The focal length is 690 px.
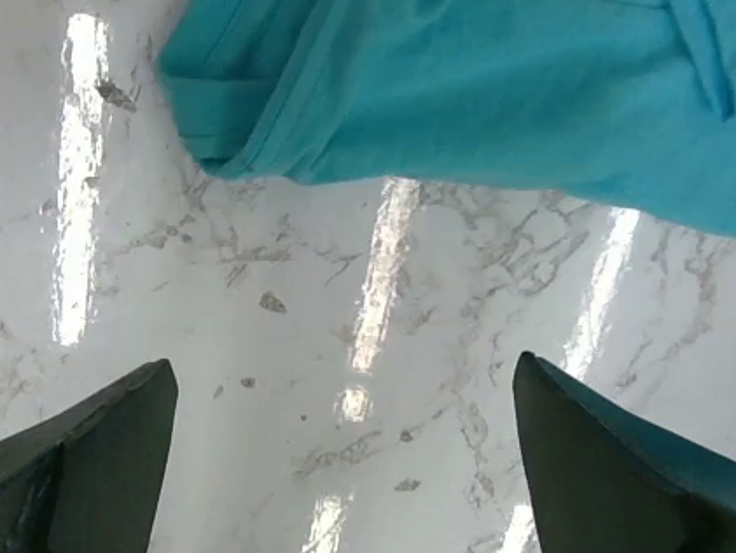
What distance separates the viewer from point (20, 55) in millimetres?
200

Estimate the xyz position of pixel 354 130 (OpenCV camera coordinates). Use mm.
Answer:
(-5, -45, 215)

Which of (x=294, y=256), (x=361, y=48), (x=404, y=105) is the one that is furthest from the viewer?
(x=294, y=256)

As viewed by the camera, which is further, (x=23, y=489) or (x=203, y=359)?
(x=203, y=359)

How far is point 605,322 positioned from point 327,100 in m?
0.150

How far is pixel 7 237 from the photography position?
0.715 ft

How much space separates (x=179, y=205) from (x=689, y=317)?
0.688 ft

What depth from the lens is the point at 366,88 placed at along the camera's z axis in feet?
0.692

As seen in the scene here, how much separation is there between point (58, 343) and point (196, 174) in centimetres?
7.8

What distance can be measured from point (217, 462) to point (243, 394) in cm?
3.2

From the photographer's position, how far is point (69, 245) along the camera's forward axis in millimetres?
224

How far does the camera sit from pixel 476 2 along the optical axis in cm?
21.0

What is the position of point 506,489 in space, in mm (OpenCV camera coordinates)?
(61, 94, 303)

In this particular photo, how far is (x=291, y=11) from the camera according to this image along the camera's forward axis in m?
0.207

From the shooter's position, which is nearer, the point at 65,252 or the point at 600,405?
the point at 600,405

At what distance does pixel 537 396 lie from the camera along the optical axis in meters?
0.132

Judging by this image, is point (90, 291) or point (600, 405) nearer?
point (600, 405)

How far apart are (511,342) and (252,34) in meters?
0.150

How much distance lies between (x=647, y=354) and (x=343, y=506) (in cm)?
14.3

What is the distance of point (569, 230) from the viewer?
26.0 cm

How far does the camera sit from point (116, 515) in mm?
110

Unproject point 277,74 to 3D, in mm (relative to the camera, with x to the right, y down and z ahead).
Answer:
(-28, -62, 211)

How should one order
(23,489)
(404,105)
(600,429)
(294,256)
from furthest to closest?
(294,256)
(404,105)
(600,429)
(23,489)
